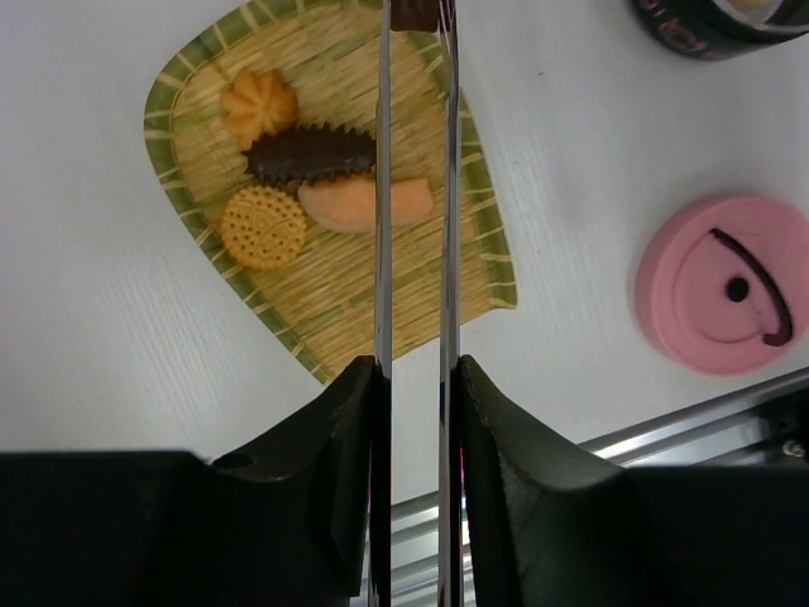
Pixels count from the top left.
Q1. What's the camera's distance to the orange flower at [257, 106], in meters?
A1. 0.269 m

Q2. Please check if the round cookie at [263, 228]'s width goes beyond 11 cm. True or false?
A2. false

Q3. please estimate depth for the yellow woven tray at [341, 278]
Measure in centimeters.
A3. 30.2 cm

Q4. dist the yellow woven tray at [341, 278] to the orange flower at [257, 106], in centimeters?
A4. 10.7 cm

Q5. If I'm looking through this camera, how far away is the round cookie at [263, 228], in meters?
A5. 0.279 m

